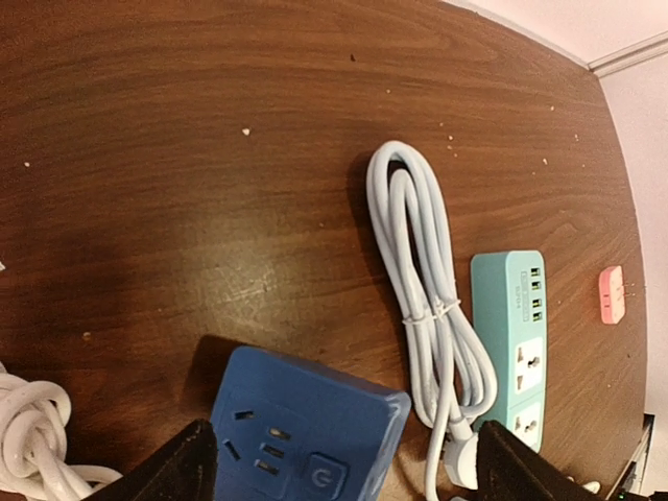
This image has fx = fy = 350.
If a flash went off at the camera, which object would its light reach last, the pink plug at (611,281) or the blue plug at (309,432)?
the pink plug
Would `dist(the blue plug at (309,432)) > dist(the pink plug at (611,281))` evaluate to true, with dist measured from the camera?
no
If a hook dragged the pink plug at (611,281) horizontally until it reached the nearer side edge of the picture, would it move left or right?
right
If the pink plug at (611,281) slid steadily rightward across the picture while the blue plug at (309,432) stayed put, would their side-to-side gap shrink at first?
no
